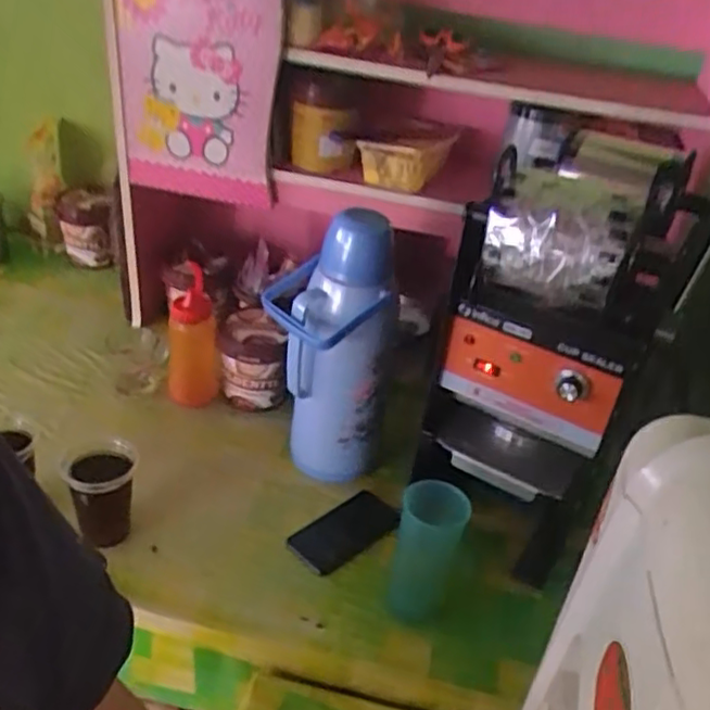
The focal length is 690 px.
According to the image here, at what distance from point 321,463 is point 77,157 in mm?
869

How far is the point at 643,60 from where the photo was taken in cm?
105.0

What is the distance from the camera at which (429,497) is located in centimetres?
77.7

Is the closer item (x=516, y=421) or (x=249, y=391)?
(x=516, y=421)

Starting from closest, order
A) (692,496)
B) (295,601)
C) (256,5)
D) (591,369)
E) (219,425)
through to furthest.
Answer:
(692,496) < (591,369) < (295,601) < (256,5) < (219,425)

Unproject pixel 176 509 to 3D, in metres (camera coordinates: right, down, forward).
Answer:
(-0.250, 0.217, 0.970)

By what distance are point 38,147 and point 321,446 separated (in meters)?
0.94

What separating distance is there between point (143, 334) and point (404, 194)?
0.51 meters

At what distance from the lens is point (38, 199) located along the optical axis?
1422 mm

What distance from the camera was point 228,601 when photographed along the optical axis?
0.84 m

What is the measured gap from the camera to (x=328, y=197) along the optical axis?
42.54 inches

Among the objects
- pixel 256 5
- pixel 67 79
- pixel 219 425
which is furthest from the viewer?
pixel 67 79

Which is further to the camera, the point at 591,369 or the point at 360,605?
the point at 360,605

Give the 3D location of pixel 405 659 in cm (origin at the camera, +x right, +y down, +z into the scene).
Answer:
(5.8, 34.9, 79.4)

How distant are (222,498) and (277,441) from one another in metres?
0.14

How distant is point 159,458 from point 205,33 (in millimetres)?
618

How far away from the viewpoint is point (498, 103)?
100.5 centimetres

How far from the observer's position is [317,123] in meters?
1.06

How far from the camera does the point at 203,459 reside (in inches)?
41.47

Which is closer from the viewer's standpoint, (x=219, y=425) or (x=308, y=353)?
(x=308, y=353)

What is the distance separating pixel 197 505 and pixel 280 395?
22.7 centimetres

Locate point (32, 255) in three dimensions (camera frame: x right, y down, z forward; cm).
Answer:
(-70.4, -21.6, 150.9)

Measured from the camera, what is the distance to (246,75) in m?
1.01
